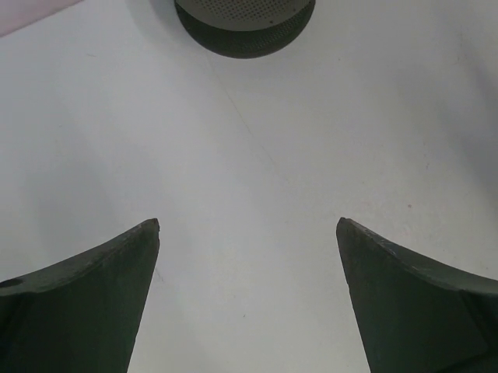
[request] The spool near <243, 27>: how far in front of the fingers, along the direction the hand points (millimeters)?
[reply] 286 millimetres.
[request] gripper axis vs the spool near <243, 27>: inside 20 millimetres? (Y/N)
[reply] N.
